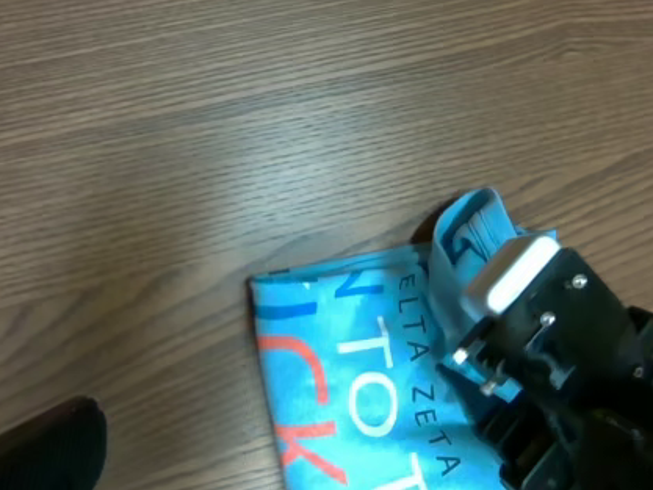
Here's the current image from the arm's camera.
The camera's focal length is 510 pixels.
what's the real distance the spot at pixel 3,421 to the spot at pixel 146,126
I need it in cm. Somewhere around 19.0 centimetres.
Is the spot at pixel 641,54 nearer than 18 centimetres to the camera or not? nope
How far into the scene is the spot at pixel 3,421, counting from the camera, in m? The depth is 0.297 metres.
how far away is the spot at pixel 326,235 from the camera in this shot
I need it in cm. Maybe 33.0 centimetres.
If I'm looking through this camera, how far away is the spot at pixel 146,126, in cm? Estimated at 30.7 centimetres.
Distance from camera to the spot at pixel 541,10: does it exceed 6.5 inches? yep
